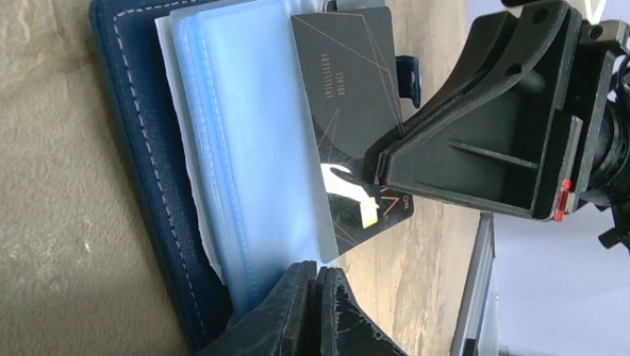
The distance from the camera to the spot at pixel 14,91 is 8cm.
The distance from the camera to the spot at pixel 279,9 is 13cm.
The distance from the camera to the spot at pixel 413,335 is 30cm.
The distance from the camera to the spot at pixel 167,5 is 10cm.
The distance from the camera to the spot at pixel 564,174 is 20cm.
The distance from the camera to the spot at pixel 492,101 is 20cm.
